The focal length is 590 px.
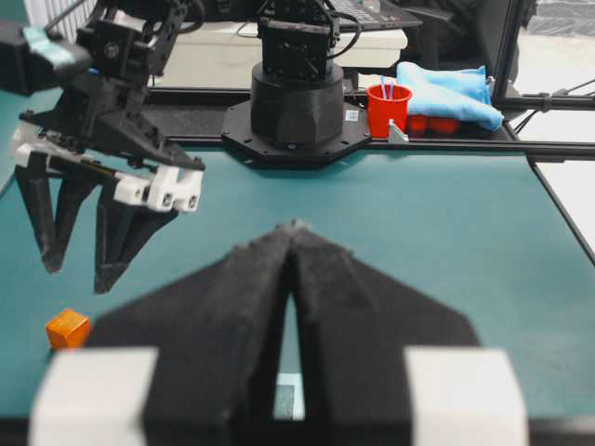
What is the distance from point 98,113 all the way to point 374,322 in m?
0.328

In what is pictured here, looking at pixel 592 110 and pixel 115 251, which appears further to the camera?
pixel 592 110

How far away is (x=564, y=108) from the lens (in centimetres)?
99.9

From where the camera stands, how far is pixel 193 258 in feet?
1.993

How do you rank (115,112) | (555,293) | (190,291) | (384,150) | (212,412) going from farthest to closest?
(384,150) → (555,293) → (115,112) → (190,291) → (212,412)

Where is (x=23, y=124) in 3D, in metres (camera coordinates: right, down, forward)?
(-0.170, -0.061, 0.380)

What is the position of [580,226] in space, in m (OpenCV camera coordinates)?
(0.336, 0.008, 0.674)

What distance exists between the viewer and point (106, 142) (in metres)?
0.368

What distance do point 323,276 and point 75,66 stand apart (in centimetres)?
29.5

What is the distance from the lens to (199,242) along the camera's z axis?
0.632 meters

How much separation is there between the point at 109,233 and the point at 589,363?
15.91 inches

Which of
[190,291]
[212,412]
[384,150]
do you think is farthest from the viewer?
[384,150]

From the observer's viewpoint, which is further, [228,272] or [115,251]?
[115,251]

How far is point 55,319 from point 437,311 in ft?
1.599

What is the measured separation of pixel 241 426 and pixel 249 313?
0.55 inches

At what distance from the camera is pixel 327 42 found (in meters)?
0.698

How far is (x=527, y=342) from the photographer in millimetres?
517

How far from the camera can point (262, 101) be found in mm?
761

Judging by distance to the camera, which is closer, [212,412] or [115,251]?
[212,412]

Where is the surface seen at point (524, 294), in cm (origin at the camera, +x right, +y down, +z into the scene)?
(23.0, 7.3, 57.0)

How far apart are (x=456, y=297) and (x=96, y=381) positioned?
53.8 centimetres

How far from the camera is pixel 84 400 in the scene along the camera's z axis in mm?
58

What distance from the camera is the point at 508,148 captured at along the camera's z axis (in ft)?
2.671
